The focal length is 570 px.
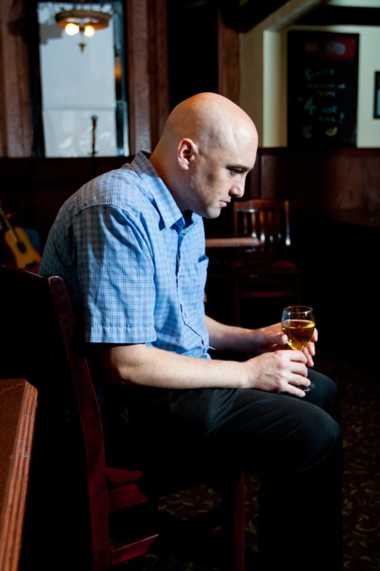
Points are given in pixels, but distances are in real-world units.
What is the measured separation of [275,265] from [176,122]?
2.77 m

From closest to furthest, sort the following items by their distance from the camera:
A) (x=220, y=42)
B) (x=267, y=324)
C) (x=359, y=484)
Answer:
(x=359, y=484) → (x=267, y=324) → (x=220, y=42)

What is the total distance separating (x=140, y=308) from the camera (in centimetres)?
120

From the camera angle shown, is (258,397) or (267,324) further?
(267,324)

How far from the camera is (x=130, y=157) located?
585 cm

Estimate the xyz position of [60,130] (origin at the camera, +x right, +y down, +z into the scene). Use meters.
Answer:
(-1.37, -1.64, 6.00)

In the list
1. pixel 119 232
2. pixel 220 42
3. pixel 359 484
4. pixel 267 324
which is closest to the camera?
pixel 119 232

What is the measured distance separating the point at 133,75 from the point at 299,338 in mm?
5136

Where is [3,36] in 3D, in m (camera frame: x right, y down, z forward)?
(-1.91, -2.54, 5.78)

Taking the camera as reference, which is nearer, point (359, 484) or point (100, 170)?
point (359, 484)

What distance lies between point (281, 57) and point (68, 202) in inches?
182

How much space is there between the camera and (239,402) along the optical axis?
1.26m

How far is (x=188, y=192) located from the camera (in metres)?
1.39

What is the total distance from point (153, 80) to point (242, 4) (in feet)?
4.02

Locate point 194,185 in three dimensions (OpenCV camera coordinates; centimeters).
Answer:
(1, -24, 137)

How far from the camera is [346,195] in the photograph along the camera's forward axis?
5.71 m

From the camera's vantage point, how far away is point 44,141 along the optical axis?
19.7ft

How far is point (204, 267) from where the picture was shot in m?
1.60

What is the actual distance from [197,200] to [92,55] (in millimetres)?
5100

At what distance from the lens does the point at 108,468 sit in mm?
1271

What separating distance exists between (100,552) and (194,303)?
63 cm

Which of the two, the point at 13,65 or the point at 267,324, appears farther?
the point at 13,65

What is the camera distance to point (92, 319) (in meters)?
1.15
